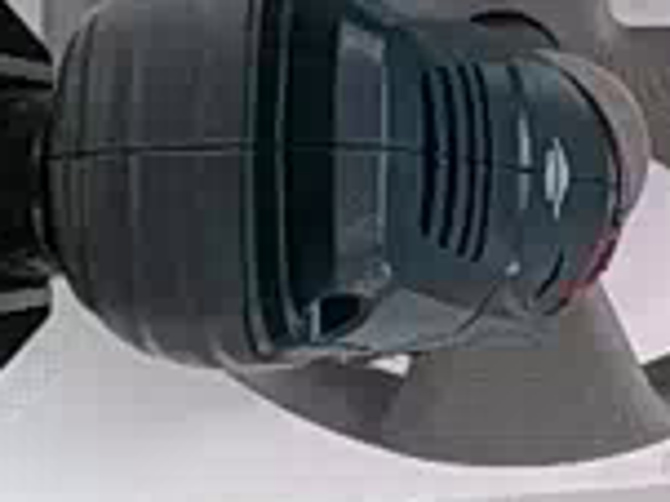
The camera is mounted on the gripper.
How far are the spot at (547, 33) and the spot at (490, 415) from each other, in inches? Approx. 5.4 inches
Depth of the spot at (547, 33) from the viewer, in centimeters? Approx. 29.5 centimeters
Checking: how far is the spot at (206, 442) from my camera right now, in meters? Approx. 0.475 meters
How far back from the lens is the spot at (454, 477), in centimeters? Approx. 48.5 centimeters
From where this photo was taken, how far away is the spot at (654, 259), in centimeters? Approx. 42.7 centimeters
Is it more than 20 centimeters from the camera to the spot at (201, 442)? Yes
